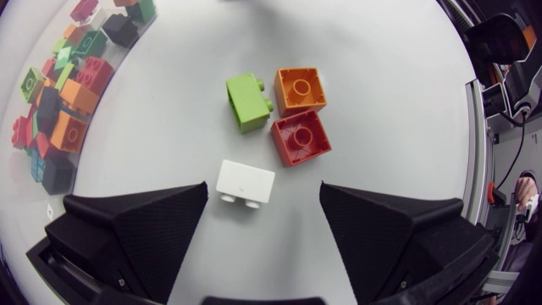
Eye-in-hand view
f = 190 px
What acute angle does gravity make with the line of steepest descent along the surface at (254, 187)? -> 89 degrees
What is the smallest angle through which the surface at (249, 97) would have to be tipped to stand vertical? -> 90 degrees
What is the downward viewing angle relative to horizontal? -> 79 degrees
